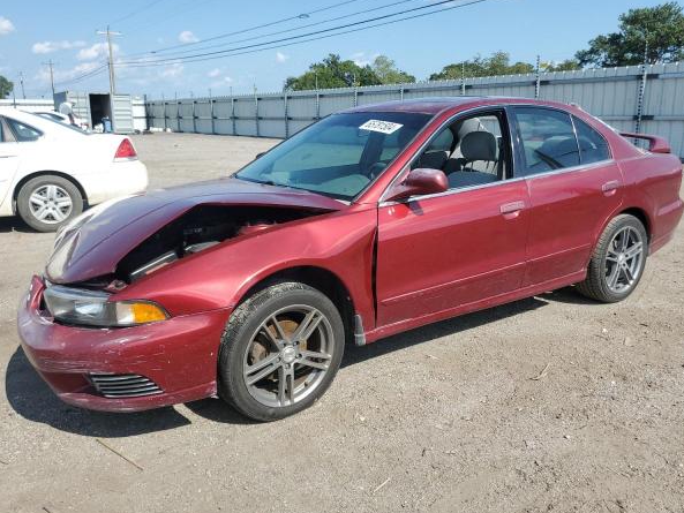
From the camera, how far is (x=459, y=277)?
3.61 metres

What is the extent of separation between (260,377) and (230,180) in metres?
1.65

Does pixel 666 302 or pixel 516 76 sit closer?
pixel 666 302

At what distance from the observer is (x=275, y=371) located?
3063 mm

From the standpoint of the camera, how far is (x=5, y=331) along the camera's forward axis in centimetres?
432

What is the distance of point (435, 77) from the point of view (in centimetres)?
7540

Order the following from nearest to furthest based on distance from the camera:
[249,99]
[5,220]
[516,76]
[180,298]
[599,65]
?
[180,298], [5,220], [516,76], [249,99], [599,65]

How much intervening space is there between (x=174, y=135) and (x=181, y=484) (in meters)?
38.9

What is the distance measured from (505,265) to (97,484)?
2.59m

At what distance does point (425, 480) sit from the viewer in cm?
260

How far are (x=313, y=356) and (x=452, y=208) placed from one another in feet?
3.94

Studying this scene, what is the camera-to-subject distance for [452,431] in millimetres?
2984

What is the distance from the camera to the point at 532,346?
400 cm

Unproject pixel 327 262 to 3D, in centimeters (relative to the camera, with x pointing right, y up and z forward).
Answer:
(-8, -3, 307)

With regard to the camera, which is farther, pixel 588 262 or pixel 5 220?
pixel 5 220

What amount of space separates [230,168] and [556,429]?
12992 mm

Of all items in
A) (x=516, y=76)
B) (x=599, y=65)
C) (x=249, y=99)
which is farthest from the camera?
(x=599, y=65)

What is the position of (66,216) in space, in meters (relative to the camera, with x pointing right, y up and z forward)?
(-3.44, 0.50, 7.58)

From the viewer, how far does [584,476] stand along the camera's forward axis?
2.61m

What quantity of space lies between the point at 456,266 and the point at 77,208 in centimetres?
569

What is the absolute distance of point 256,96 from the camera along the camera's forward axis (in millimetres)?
34315

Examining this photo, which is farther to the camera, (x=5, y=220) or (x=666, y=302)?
(x=5, y=220)

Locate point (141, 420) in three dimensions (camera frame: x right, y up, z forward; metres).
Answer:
(-1.03, -0.84, 3.12)
